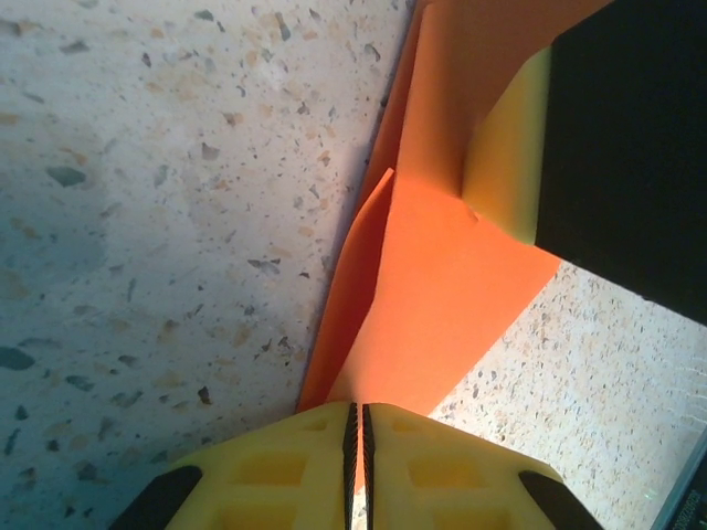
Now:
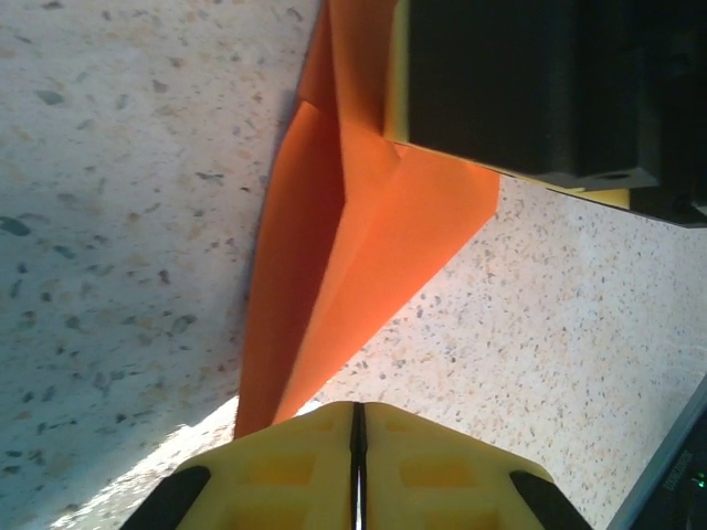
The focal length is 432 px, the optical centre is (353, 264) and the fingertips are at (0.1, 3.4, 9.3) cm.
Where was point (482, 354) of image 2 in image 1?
[529, 427]
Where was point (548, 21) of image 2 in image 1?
out of view
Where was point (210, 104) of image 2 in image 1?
[269, 170]
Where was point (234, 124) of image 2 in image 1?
[296, 194]
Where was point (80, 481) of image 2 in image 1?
out of view
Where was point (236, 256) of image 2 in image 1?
[291, 358]
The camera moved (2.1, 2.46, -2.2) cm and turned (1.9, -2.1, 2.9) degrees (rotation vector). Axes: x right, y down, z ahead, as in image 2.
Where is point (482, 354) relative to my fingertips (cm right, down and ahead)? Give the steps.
In image 1: (529, 427)
Lens distortion: small
With the camera's turn undone = (529, 427) rotated by (-1.9, 2.1, -2.9) degrees = (559, 437)
Shift in y = 437 - 354 = 83 px
Pixels from centre = 437 - 264 = 173 px
Depth = (focal length * move down - pixels from centre * move ahead) / shift = (432 * 2.46 - 173 * (-2.2)) / 83 = (1062.72 - (-380.6)) / 83 = 1443.32 / 83 = 17.4 cm
Right of the camera = (x - centre x) * depth / focal length = (482 - 353) * 17.4 / 432 = 5.2 cm
Down from the camera = (y - centre y) * depth / focal length = (354 - 264) * 17.4 / 432 = 3.6 cm
From the fingertips = (right, down, depth) - fingertips = (5.2, 3.6, 17.4) - (0.1, 3.4, 9.3) = (5.1, 0.2, 8.1) cm
Is that point where the fingertips would close? no
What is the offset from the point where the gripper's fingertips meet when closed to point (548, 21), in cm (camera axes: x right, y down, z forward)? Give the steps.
In image 1: out of view, so can't triangulate
Depth ≈ 7.3 cm
Right of the camera = (x - centre x) * depth / focal length = (548 - 353) * 7.3 / 432 = 3.3 cm
Down from the camera = (y - centre y) * depth / focal length = (21 - 264) * 7.3 / 432 = -4.1 cm
From the fingertips = (right, down, depth) - fingertips = (3.3, -4.1, 7.3) - (0.1, 3.4, 9.3) = (3.2, -7.5, -2.0) cm
Is that point where the fingertips would close? no
